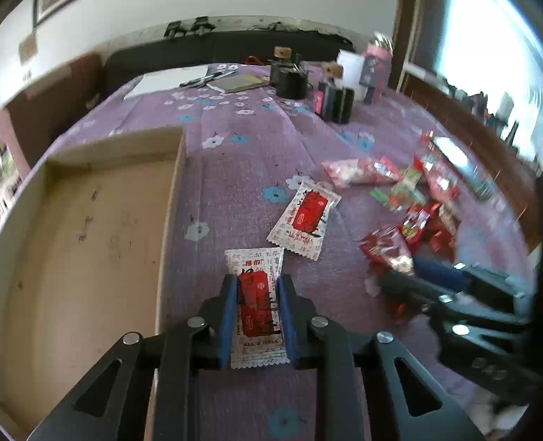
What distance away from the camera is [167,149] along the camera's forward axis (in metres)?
0.195

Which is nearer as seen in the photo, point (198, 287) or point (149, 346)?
point (149, 346)

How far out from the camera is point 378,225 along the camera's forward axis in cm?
18.2

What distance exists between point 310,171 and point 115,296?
0.205 m

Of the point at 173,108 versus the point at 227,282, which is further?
the point at 173,108

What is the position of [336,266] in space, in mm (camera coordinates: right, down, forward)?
(48, 34, 152)

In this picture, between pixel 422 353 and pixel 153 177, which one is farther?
pixel 153 177

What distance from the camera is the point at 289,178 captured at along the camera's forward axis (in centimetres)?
20.6

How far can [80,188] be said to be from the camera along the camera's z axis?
16.6 centimetres

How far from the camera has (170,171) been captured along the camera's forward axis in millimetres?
193

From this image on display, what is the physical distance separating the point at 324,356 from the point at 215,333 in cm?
4.1

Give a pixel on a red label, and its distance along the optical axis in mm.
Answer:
(257, 310), 110 mm

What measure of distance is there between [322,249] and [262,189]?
75 mm

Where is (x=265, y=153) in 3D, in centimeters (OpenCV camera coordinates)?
(-0.6, -7.2, 22.6)

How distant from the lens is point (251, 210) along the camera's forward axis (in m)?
0.176

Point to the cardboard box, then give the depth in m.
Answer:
(92, 219), 0.146 m

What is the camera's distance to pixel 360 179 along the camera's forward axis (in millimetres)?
204

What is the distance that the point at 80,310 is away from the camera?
0.318 feet

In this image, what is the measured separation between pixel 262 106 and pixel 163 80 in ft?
1.013
